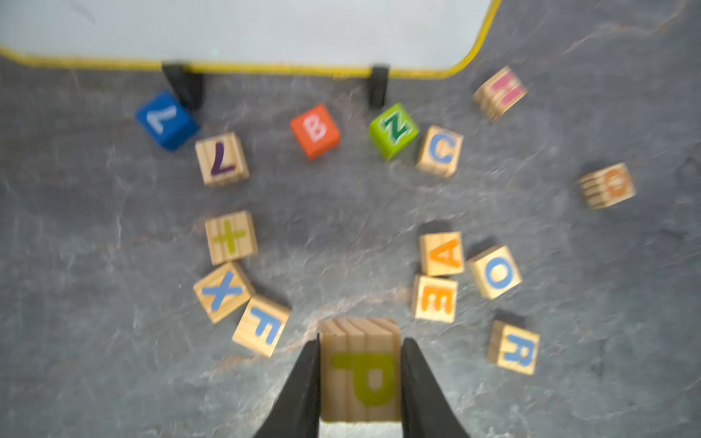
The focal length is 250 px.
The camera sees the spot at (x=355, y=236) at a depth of 20 centimeters.
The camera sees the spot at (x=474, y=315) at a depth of 20 centimeters.
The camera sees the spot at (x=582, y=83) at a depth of 24 centimeters.
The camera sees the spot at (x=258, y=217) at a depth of 20 centimeters.
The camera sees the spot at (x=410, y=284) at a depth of 20 centimeters.
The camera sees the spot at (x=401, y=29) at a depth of 18 centimeters.
